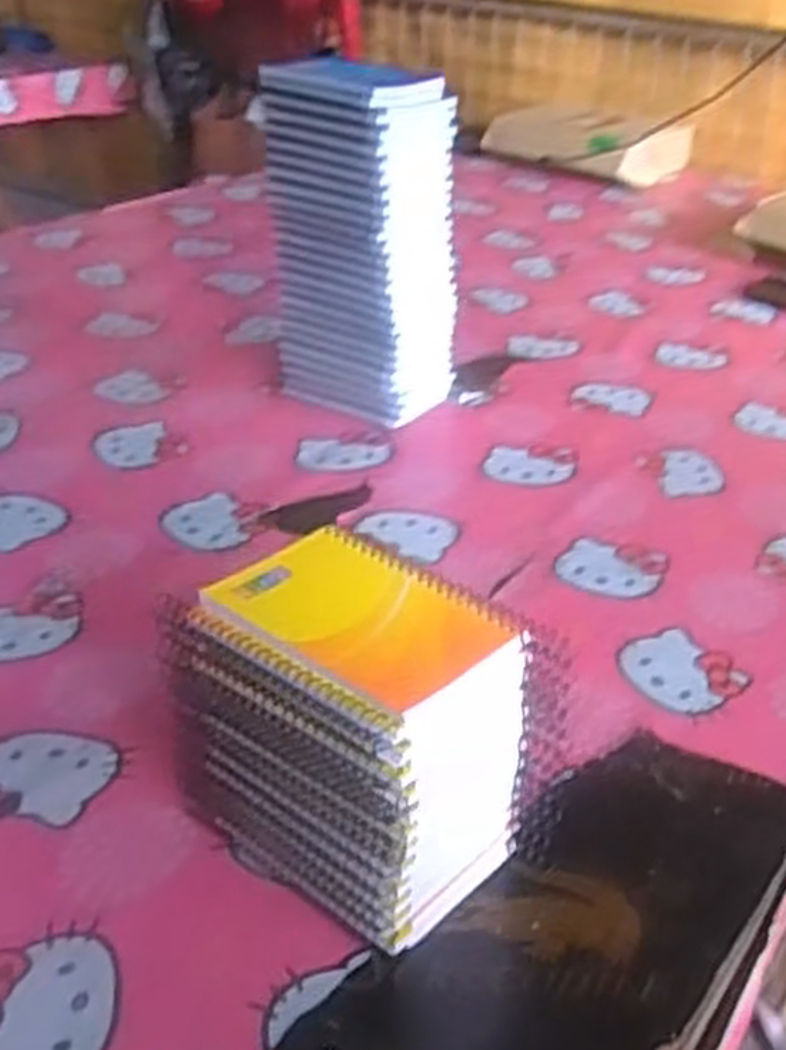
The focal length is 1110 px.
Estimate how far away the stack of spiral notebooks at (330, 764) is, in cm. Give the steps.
Edge pixels: (359, 536), (359, 936)
Real size ≈ 19.4 cm
Size in the image = 936 - 536 = 400 px
Distance = focal length × real size / size in the image = 1110 × 19.4 / 400 = 53.8 cm
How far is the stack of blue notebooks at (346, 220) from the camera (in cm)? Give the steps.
Edge pixels: (358, 61), (362, 419)
Real size ≈ 32.0 cm
Size in the image = √((362 - 358)² + (419 - 61)²) = 358 px
Distance = focal length × real size / size in the image = 1110 × 32.0 / 358 = 99.2 cm
